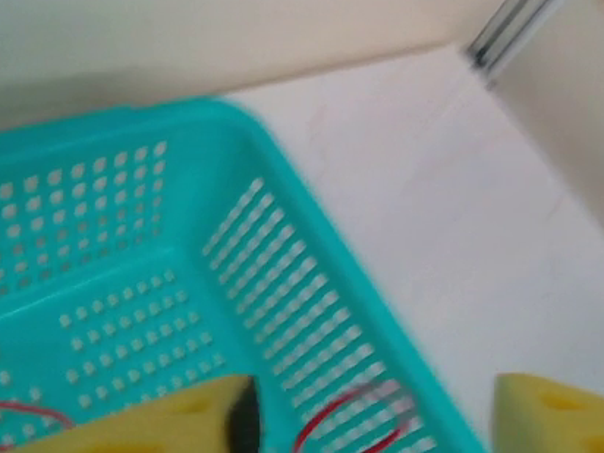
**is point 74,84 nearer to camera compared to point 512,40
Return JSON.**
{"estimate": true}

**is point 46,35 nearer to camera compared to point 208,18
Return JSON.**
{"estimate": true}

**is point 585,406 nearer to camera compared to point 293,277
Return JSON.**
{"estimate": true}

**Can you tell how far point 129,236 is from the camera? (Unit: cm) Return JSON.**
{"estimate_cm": 34.6}

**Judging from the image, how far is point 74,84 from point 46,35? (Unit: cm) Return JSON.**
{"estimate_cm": 4.8}

